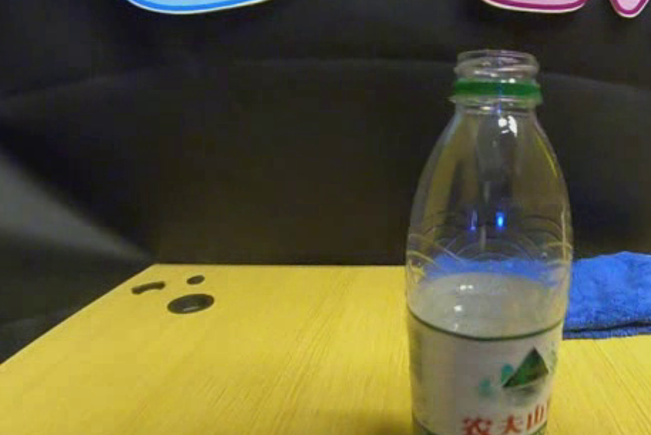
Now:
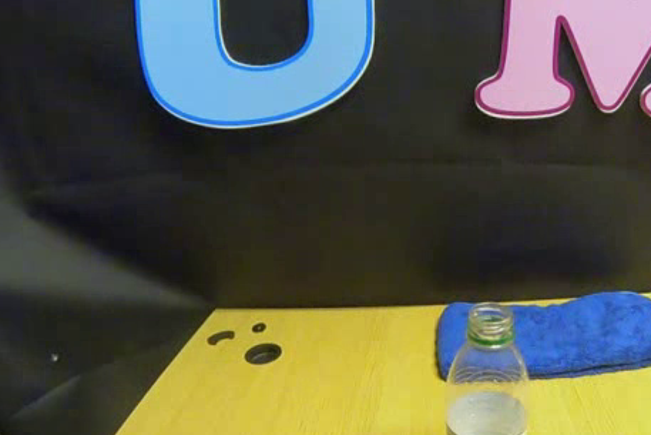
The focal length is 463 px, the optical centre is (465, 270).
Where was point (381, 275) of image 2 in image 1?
[347, 214]
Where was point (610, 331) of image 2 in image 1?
[640, 285]
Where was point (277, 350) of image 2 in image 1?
[209, 300]
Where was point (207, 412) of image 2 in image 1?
[100, 362]
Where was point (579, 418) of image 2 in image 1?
[611, 384]
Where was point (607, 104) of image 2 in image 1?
[626, 8]
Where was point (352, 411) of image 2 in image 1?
[284, 369]
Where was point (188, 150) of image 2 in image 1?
[141, 46]
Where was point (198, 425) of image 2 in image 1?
[85, 375]
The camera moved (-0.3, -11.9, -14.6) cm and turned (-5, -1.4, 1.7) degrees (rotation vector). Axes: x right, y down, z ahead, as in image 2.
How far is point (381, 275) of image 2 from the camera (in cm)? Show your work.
Same point in image 1: (347, 214)
Lens distortion: too large to triangulate
Depth by eye ≈ 63.9 cm
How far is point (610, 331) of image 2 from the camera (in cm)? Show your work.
Same point in image 1: (640, 285)
Lens distortion: too large to triangulate
Depth by eye ≈ 59.2 cm
